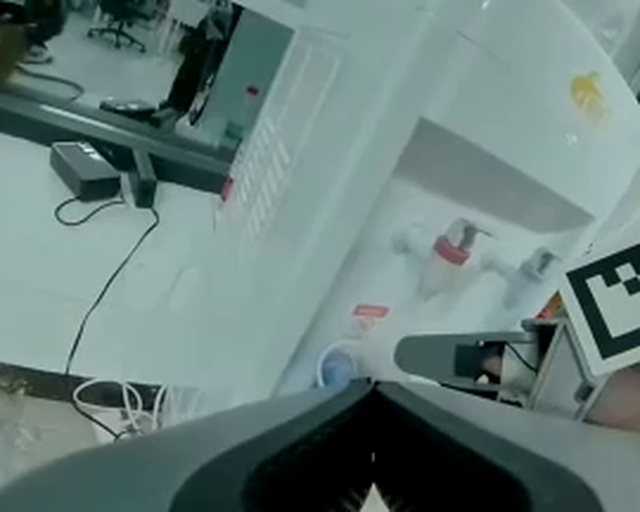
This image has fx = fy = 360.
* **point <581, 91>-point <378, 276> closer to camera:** point <581, 91>
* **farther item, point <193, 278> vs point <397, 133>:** point <193, 278>
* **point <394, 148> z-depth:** 18.9 centimetres
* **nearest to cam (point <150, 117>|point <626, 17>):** point <626, 17>
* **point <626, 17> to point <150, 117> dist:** 93.7 centimetres
